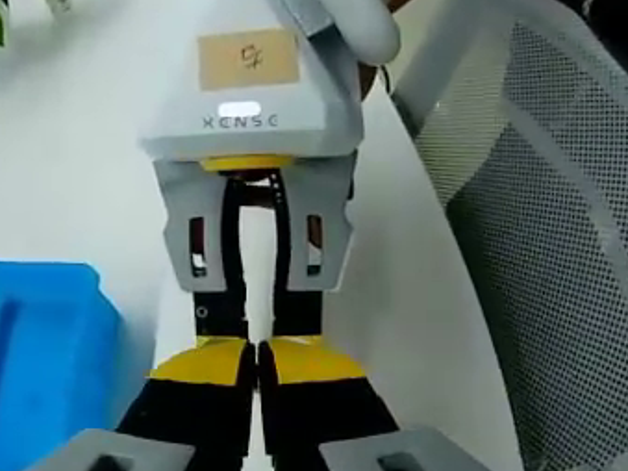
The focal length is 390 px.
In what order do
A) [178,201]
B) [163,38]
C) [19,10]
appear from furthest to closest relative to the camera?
[19,10] → [163,38] → [178,201]

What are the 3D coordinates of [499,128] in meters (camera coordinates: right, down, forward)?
(0.160, -0.082, 0.298)

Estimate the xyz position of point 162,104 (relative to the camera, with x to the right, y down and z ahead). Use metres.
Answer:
(-0.037, -0.032, 0.087)

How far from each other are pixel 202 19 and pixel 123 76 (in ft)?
1.363

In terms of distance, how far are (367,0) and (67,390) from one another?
0.703 ft

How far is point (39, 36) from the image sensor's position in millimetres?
528

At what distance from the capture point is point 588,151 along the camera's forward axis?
0.218 m

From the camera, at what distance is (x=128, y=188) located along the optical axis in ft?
1.014

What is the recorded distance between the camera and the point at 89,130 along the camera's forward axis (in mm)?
356

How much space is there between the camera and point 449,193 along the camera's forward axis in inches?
14.69

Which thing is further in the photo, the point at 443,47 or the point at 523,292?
the point at 443,47

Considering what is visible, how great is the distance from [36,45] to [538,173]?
0.761m

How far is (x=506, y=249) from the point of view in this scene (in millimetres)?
298

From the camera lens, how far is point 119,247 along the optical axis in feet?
0.900

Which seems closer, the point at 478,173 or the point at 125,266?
the point at 125,266

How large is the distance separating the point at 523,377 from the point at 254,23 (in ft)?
0.988

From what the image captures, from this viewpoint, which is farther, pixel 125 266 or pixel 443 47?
pixel 443 47

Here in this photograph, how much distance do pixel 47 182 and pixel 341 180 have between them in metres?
0.309

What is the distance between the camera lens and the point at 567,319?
9.14 inches

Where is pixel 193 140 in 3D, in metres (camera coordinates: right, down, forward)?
(-0.029, -0.023, 0.090)

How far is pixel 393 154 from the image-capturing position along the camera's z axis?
32.9cm

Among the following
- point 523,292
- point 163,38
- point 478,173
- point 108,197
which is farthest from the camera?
point 163,38

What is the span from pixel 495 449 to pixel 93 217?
1.123 feet
